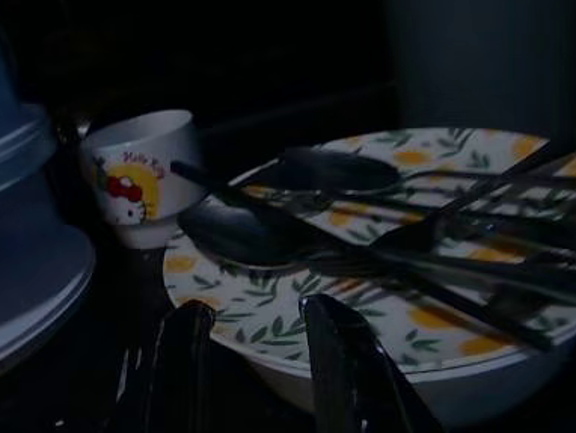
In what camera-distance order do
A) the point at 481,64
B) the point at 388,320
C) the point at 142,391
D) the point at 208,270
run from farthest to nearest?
the point at 481,64
the point at 208,270
the point at 388,320
the point at 142,391

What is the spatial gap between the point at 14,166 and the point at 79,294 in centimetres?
8.7

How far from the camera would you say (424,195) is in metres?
0.278

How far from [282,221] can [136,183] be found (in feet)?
0.507

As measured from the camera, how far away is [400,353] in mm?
200

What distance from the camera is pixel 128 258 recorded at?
408 millimetres

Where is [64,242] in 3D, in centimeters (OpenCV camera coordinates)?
(-15.3, 1.8, 40.1)

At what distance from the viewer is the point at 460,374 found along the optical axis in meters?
0.189

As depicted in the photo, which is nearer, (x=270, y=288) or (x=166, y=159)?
(x=270, y=288)

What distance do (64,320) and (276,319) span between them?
0.173 meters

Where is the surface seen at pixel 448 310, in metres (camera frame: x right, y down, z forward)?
(0.053, 0.031, 0.210)

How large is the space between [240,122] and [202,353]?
1.317 feet

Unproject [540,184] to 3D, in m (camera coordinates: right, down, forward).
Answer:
(0.101, -0.013, 0.258)

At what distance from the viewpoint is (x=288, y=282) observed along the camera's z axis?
24.7cm

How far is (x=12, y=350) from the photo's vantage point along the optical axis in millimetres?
310

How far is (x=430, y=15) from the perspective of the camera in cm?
37.1

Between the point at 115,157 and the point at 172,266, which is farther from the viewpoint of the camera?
the point at 115,157

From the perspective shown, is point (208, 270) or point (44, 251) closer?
point (208, 270)

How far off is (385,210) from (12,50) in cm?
29.0

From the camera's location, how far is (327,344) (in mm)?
96

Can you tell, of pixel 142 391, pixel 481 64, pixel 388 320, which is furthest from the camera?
pixel 481 64

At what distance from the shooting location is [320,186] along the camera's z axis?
0.988 ft

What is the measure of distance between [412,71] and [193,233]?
0.653 feet
